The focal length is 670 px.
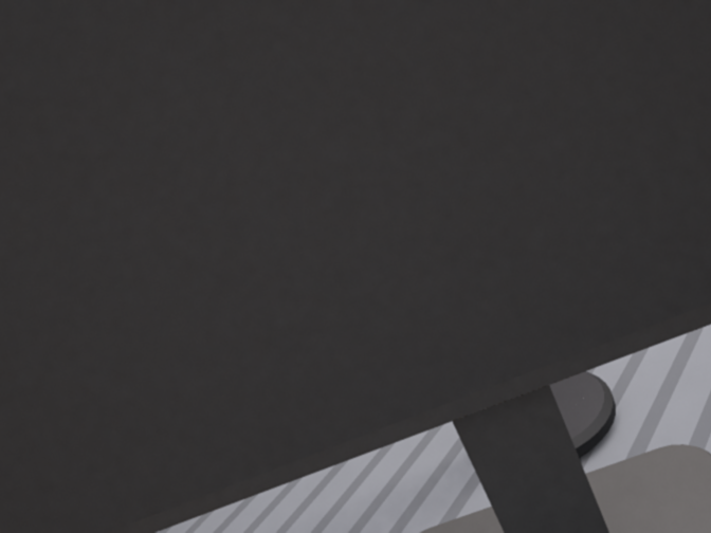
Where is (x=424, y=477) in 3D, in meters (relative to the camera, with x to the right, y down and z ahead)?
(0.057, 0.174, 0.550)

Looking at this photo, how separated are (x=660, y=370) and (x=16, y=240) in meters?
0.48

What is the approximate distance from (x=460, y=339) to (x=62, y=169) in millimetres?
208

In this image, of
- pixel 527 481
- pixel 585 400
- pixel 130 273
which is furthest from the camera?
pixel 585 400

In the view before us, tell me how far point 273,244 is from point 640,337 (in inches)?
7.38

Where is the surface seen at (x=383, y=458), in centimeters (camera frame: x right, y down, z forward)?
(2.5, 17.2, 59.9)

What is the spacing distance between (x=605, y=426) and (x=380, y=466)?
19.6cm

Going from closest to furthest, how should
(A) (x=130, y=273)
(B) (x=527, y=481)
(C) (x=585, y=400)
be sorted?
(A) (x=130, y=273) → (B) (x=527, y=481) → (C) (x=585, y=400)

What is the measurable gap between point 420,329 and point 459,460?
0.26m

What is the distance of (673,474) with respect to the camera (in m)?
0.43

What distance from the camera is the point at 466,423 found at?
1.191 feet

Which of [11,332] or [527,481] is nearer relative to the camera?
[11,332]

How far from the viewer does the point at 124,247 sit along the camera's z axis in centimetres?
32.0

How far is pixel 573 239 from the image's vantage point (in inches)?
12.53

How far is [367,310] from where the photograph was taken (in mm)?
331

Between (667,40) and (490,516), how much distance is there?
0.33 meters

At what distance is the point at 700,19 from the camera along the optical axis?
0.29 metres

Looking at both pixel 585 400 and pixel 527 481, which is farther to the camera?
pixel 585 400

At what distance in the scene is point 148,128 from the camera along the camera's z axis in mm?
301

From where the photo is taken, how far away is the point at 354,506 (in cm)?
55.5

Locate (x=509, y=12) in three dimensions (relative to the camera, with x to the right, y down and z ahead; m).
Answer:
(0.065, -0.108, 0.285)

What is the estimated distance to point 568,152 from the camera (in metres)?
0.30
